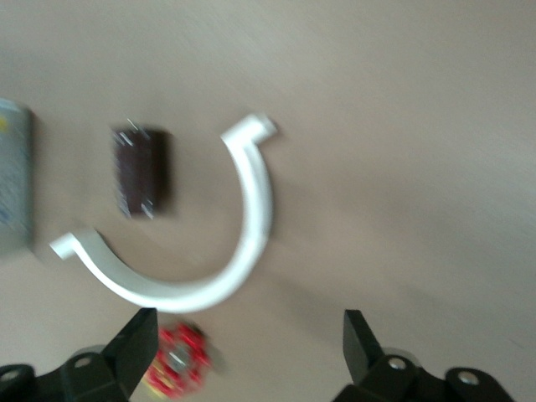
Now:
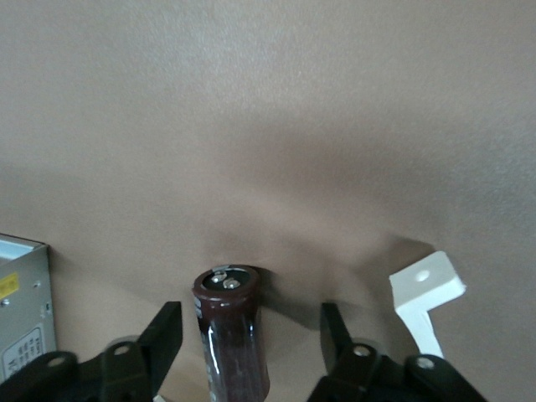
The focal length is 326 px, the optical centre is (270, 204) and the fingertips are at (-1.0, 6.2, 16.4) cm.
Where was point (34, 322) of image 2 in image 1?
[16, 162]
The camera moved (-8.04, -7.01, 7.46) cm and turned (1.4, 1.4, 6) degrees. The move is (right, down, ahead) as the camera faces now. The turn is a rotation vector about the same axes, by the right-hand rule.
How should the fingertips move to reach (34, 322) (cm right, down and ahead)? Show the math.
Match in image 1: (16, 162)
Lens distortion: small
Corrected for the turn = (16, 162) rotated by (-1.4, -1.4, -6) degrees = (1, 197)
Parallax in y = 197 - 322 = -125 px
Pixels from centre = 197 - 204 = -7 px
Depth = (focal length * move down - pixels from centre * move ahead) / parallax = (326 * (-7.01) - (-7) * 7.46) / (-125) = (-2285.26 - (-52.22)) / (-125) = -2233.04 / (-125) = 17.9 cm
Right of the camera: about -13.1 cm
Down from the camera: about 6.6 cm
From the fingertips = (right, down, depth) - fingertips = (-13.1, 6.6, 17.9) - (-1.0, 6.2, 16.4) = (-12.1, 0.4, 1.5) cm
If I closed now, would that point be between the fingertips? no
